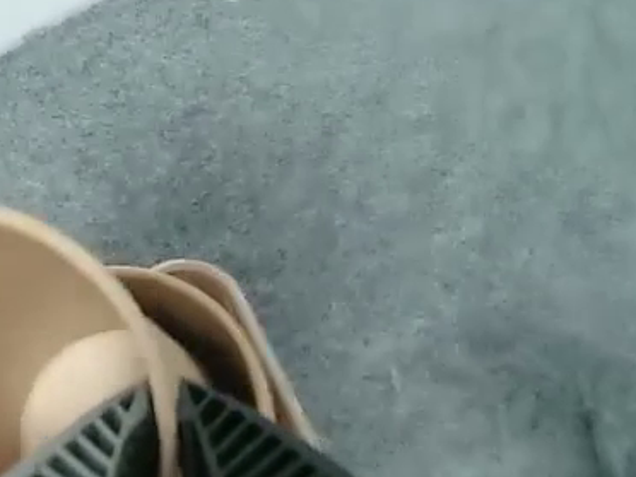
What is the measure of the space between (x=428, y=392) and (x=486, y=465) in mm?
39

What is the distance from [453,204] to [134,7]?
21.4 cm

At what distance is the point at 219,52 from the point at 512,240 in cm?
18.6

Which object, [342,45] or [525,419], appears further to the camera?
[342,45]

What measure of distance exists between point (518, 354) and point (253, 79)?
7.77 inches

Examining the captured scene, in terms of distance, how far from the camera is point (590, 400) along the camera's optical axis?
1.150 feet

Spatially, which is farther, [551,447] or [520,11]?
[520,11]

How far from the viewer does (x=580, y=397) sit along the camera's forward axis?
35.1cm

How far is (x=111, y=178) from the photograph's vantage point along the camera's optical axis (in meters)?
0.392

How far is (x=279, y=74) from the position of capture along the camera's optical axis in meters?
0.423

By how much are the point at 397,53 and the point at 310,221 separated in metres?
0.113

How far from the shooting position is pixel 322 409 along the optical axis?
1.124 feet

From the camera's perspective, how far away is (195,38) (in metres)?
0.433

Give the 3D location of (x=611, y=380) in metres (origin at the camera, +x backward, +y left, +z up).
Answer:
(-0.355, -0.129, -0.063)

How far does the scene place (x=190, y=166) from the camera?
15.58 inches

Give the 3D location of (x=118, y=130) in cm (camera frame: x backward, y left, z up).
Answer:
(-40.5, 10.6, 5.7)

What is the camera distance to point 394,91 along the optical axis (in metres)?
0.420

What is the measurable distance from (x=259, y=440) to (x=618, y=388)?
28.4 centimetres

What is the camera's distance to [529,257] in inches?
14.96

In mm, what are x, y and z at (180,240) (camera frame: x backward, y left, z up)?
(-377, 68, -1)
